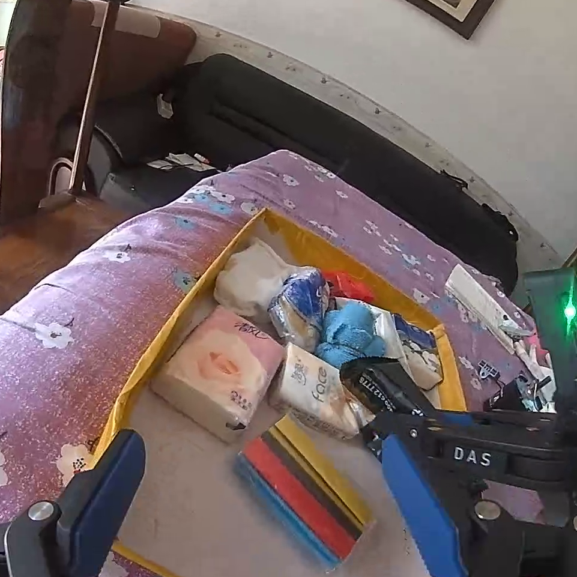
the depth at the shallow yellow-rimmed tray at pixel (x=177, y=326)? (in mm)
Approx. 194 mm
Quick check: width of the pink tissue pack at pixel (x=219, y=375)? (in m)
Approx. 0.055 m
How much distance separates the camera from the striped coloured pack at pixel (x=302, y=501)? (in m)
Approx. 0.175 m
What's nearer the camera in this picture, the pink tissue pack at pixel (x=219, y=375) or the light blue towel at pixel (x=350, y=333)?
The pink tissue pack
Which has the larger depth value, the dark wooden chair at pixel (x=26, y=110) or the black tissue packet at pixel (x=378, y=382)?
The dark wooden chair
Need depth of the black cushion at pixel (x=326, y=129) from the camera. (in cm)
Approx. 142.7 cm
